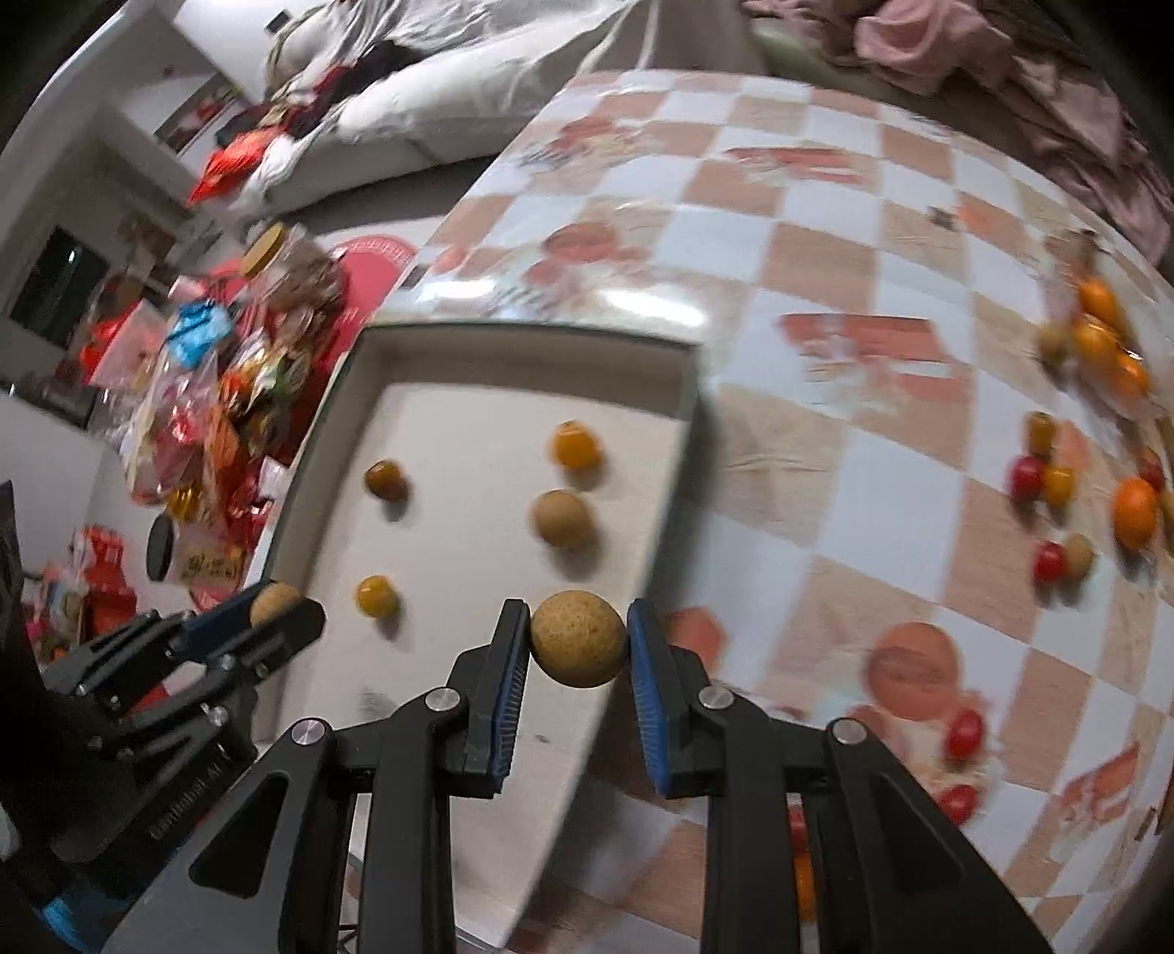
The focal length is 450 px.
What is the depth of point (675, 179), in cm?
25.0
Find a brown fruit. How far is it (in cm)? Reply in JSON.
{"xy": [577, 634], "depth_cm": 10.5}
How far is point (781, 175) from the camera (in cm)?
22.6
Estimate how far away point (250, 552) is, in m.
0.500
